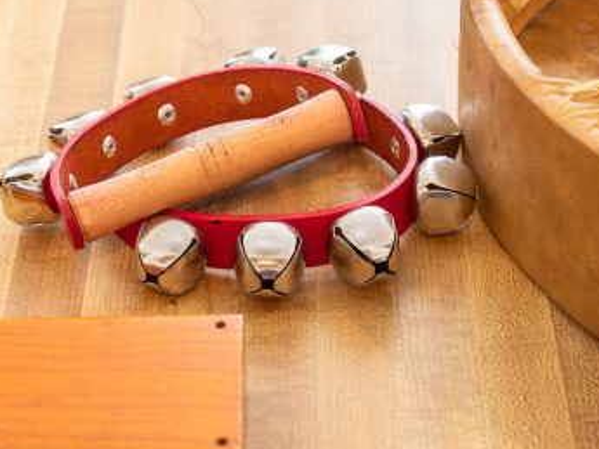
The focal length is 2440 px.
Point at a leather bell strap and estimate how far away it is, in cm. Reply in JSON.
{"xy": [228, 108], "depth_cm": 90.1}
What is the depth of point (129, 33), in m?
0.963
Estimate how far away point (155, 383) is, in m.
0.757
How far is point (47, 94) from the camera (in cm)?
93.1
